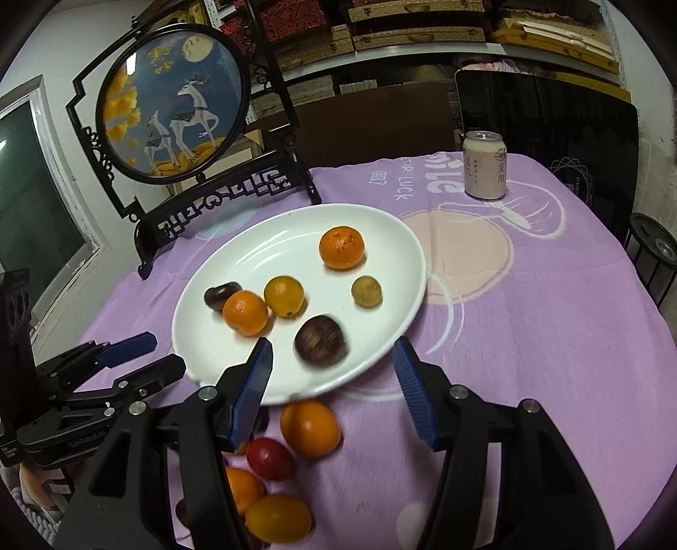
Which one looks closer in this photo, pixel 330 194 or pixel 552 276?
pixel 552 276

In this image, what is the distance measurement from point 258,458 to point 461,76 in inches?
42.05

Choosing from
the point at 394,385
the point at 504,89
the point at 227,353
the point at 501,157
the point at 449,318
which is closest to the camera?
the point at 394,385

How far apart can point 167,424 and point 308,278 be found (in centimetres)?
21.8

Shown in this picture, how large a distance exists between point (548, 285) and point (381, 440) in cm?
19.3

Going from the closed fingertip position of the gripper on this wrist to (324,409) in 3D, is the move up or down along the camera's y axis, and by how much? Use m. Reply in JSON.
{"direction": "down", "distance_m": 0.046}

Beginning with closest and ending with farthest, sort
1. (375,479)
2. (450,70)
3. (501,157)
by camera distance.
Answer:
(375,479), (501,157), (450,70)

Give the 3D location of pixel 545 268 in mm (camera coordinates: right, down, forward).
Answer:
(204, -8, 192)

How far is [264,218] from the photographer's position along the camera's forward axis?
440mm

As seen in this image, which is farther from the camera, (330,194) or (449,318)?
(330,194)

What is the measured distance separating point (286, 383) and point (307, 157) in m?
1.090

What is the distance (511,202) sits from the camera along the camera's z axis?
286mm

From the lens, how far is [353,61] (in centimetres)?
76.8

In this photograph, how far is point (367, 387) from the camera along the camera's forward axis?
174mm

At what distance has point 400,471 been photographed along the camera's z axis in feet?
0.399

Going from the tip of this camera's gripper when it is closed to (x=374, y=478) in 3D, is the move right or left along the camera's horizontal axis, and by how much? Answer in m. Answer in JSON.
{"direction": "right", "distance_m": 0.023}

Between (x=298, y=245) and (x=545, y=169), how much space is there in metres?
0.458

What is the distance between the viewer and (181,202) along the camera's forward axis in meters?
0.428

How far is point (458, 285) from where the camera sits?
0.710 ft

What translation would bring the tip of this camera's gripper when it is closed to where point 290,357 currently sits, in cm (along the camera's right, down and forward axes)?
(-3.7, 2.9, 7.3)

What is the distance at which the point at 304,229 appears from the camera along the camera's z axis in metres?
0.329

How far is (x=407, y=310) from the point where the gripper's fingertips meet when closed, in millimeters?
73

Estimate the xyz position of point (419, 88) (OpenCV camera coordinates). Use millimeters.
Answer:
(323, -719, 767)

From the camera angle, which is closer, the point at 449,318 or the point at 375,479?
the point at 375,479

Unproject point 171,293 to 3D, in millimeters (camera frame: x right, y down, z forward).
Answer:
(-246, 26, 335)

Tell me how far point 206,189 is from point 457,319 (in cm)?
45.6

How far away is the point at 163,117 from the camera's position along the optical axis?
0.314 m
